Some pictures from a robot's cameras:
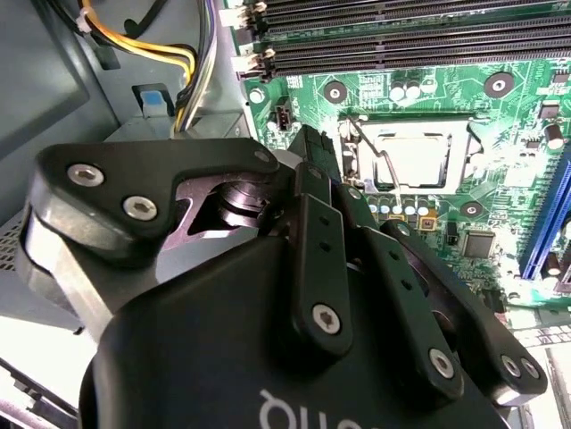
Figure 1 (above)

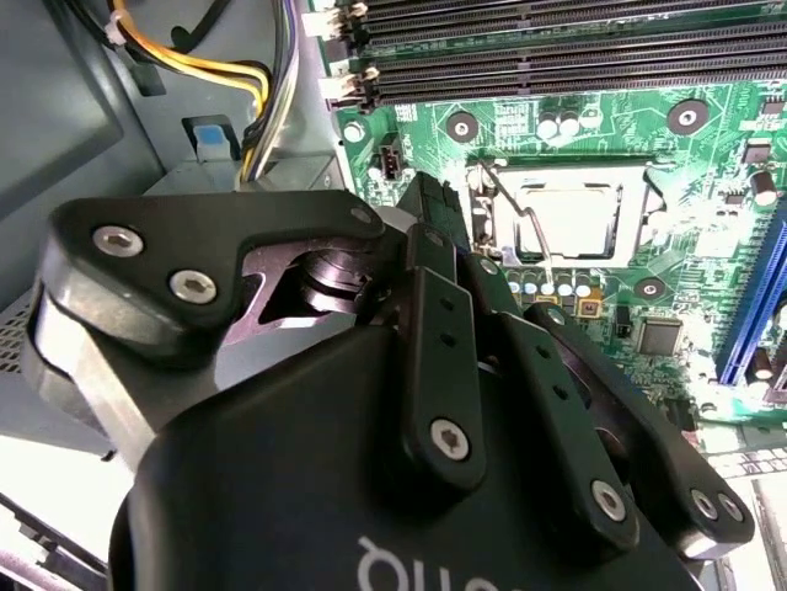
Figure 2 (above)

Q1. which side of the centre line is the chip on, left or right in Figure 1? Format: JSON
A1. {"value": "right"}

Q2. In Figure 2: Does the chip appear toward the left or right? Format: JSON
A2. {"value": "right"}

